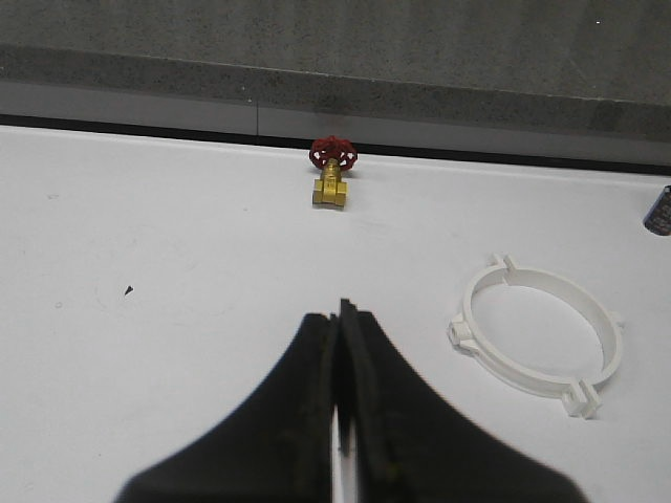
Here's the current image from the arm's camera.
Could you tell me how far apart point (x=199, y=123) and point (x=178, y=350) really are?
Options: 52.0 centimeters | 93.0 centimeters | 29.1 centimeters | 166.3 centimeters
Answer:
29.1 centimeters
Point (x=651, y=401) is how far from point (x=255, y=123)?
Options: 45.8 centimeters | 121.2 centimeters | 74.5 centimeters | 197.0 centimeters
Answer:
45.8 centimeters
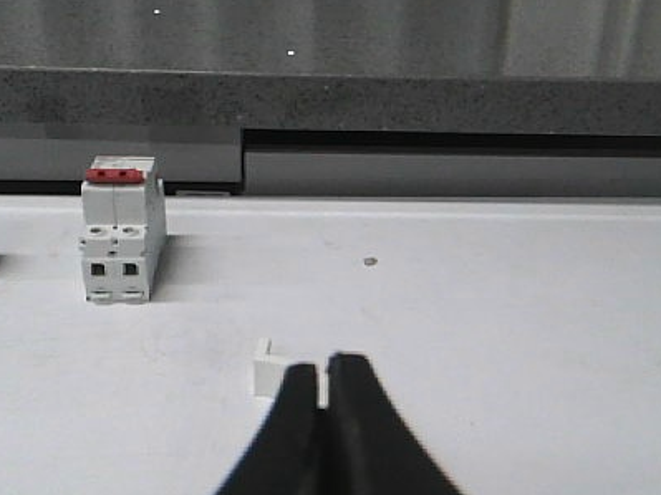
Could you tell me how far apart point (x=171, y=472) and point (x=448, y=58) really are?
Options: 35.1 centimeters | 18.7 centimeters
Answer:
35.1 centimeters
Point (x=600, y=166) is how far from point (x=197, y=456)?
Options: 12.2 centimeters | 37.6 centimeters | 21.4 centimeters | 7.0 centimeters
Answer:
37.6 centimeters
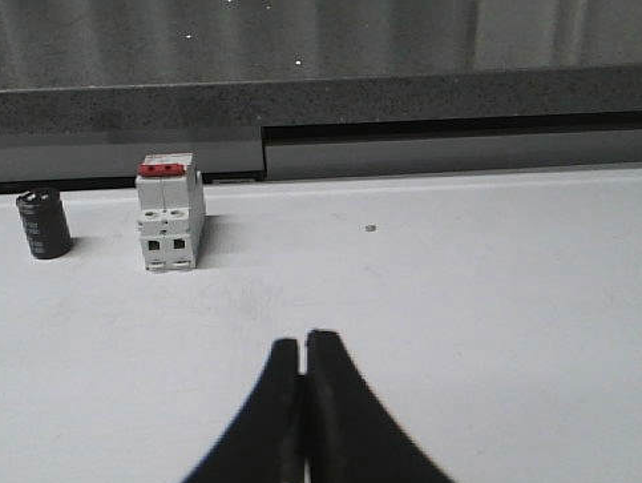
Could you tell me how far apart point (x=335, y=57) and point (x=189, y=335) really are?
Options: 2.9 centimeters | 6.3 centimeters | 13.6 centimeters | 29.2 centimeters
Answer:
29.2 centimeters
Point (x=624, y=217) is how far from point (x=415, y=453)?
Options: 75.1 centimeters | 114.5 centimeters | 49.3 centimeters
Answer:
49.3 centimeters
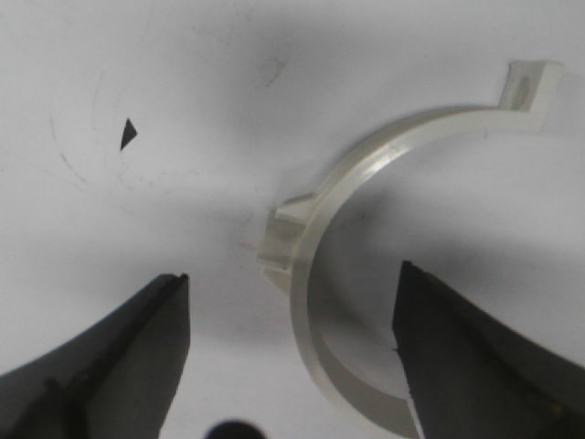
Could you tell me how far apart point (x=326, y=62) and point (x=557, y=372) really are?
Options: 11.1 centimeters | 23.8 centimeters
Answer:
11.1 centimeters
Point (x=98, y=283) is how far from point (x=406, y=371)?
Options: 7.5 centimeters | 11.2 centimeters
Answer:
11.2 centimeters
